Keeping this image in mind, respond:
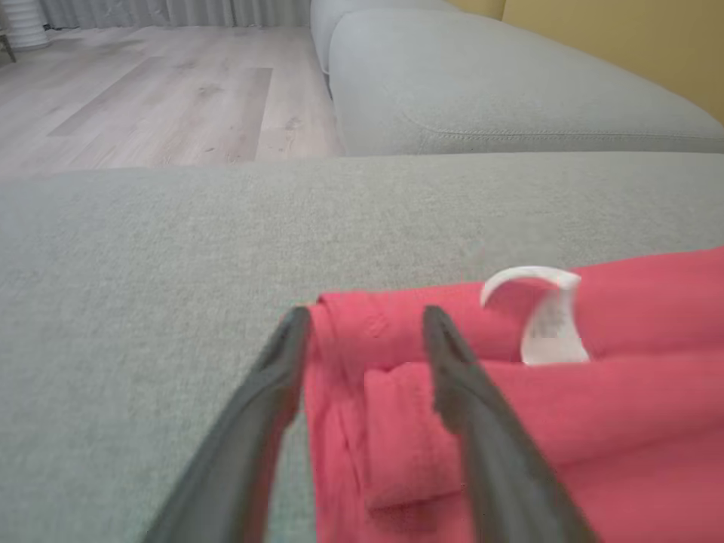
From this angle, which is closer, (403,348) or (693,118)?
(403,348)

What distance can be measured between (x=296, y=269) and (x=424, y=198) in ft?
0.345

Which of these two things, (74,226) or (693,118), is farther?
(693,118)

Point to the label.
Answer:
[545, 317]

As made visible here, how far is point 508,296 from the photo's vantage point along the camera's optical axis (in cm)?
14.3

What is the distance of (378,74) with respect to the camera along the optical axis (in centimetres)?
67.8

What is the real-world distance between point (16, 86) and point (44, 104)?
0.408 metres

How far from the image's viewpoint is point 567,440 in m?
0.107

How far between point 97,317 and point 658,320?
0.753 feet

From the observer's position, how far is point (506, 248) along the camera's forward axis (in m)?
0.199

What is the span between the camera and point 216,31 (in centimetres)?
276.2

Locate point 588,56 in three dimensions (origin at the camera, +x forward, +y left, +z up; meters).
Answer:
(0.787, -0.484, 0.461)

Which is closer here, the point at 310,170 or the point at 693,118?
the point at 310,170

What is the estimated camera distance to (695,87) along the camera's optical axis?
2.134 feet

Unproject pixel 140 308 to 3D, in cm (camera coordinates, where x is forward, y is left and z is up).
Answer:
(16.4, 9.9, -1.7)

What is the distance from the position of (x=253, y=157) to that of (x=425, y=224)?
1.060 meters

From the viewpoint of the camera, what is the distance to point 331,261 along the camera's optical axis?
0.622 feet

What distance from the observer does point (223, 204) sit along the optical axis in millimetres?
239
